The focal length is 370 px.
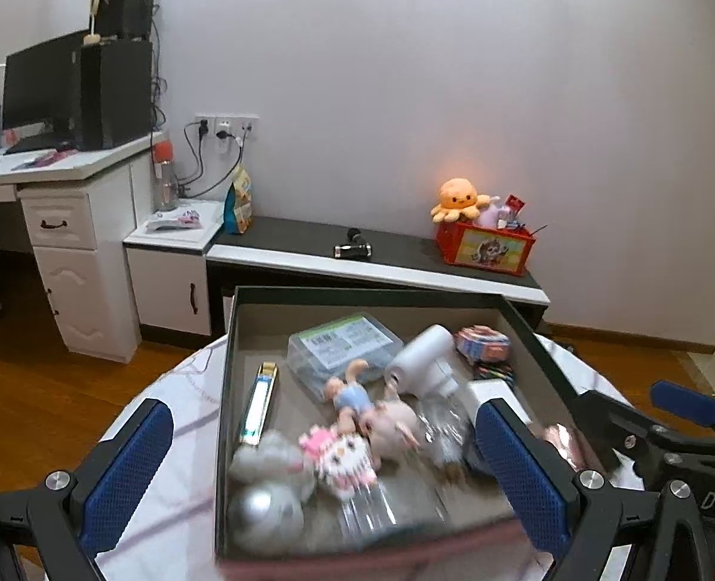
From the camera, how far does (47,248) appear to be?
2.759 feet

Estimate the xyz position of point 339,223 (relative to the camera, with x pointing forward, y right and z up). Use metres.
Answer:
(1.422, -0.068, 0.263)

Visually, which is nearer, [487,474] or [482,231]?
[487,474]

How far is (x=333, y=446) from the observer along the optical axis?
9.07 inches

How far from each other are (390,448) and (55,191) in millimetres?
1082

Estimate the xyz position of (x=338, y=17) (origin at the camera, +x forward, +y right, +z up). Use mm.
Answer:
(1018, -38, 946)

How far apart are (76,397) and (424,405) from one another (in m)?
1.228

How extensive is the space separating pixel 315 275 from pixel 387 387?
0.828 m

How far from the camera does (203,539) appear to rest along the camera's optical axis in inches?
6.89

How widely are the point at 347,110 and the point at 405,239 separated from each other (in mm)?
527

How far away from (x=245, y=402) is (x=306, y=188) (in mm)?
1179

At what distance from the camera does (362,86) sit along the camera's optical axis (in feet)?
3.794

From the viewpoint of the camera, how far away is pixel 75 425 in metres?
0.856

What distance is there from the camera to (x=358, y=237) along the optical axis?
4.142 feet

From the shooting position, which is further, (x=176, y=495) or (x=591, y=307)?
(x=591, y=307)

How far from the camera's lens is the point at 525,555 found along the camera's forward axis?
0.633 ft

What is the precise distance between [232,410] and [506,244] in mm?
1199

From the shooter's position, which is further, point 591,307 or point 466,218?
point 591,307

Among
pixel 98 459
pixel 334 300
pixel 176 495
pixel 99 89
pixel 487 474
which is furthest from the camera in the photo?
pixel 99 89

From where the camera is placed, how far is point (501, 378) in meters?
0.331

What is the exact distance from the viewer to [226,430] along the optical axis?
204 millimetres

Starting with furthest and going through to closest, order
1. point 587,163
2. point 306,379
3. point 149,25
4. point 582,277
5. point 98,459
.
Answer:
point 582,277, point 587,163, point 149,25, point 306,379, point 98,459

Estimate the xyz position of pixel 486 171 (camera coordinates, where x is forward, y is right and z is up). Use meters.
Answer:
(1.323, 0.509, 0.459)
